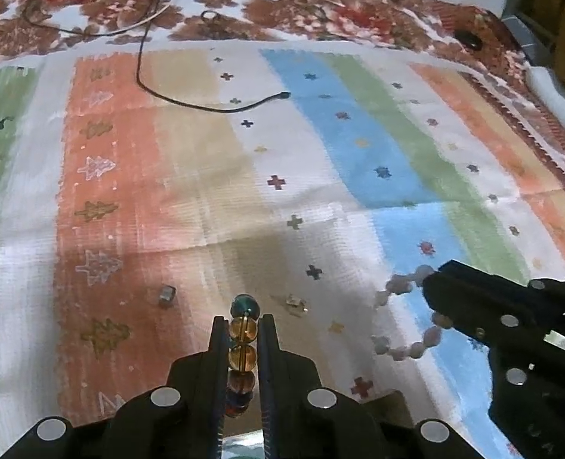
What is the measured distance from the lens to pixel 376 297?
1.083 feet

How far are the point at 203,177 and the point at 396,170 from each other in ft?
0.80

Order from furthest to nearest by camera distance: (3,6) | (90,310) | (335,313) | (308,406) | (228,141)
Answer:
(3,6) > (228,141) > (335,313) > (90,310) > (308,406)

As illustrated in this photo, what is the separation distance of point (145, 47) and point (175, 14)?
0.16 m

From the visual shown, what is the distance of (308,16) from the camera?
2.411 feet

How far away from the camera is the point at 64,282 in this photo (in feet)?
0.88

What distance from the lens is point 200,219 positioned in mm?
346

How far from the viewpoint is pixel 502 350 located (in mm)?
104

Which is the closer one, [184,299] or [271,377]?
[271,377]

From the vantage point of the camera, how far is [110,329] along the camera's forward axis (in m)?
0.26

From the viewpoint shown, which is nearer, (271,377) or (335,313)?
(271,377)

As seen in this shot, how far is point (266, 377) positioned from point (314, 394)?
16 millimetres

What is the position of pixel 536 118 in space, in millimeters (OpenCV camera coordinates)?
(678, -292, 766)

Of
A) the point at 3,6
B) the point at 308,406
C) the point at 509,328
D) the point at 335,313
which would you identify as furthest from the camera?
the point at 3,6

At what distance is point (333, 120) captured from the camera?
49.6cm

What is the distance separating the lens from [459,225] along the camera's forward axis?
41.9cm

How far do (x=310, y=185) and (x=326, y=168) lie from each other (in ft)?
0.13

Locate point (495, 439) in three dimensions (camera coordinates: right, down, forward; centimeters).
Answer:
(20.3, 18.8, 25.6)

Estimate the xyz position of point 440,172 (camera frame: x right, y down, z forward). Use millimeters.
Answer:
(224, -80, 479)

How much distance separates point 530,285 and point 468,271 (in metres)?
0.03

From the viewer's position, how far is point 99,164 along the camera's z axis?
36.1 cm

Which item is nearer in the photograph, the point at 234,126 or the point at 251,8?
the point at 234,126

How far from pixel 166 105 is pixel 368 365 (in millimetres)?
390
